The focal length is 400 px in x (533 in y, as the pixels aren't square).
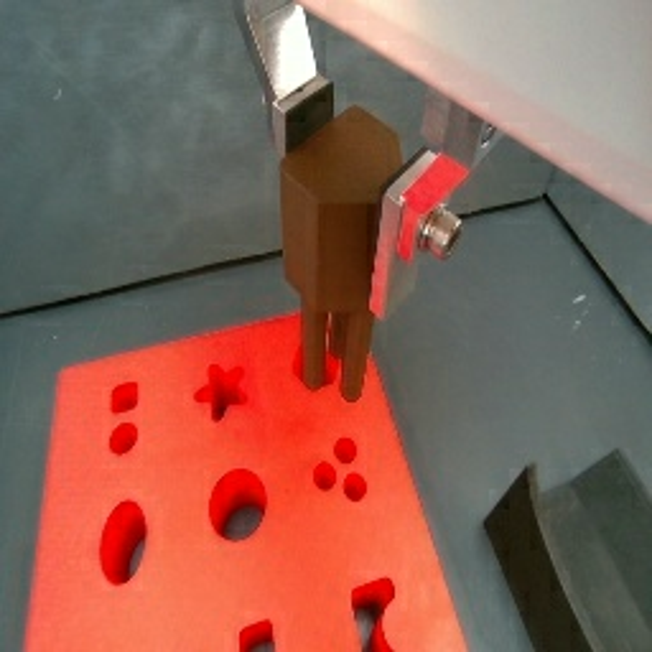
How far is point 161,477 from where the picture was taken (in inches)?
10.07

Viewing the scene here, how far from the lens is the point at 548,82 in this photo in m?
0.06

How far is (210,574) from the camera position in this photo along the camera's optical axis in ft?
0.75

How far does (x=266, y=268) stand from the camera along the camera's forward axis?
416mm

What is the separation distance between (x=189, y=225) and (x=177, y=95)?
9.3 cm

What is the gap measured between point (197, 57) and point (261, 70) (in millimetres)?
306

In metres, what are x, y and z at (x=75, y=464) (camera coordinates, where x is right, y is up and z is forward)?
(-0.159, -0.067, 0.258)

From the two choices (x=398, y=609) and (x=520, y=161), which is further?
(x=520, y=161)

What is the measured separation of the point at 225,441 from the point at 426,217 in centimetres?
20.4

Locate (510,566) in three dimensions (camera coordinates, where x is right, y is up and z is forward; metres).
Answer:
(0.133, -0.124, 0.274)

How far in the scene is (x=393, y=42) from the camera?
0.07 meters

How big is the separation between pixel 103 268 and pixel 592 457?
458 mm

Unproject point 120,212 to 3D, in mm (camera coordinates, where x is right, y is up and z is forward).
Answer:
(-190, 84, 382)

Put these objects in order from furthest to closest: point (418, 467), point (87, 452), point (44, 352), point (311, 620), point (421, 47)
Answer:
point (44, 352), point (418, 467), point (87, 452), point (311, 620), point (421, 47)

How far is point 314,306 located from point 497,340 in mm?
295

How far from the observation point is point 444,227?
105 millimetres

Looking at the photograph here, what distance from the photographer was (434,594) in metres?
0.23

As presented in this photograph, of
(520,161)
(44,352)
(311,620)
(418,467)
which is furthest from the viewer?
(520,161)

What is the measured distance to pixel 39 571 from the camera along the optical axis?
227mm

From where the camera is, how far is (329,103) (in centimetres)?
14.0

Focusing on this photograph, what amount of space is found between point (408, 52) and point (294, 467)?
22.0 cm

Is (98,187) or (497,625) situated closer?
(497,625)

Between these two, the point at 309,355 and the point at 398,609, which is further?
the point at 398,609
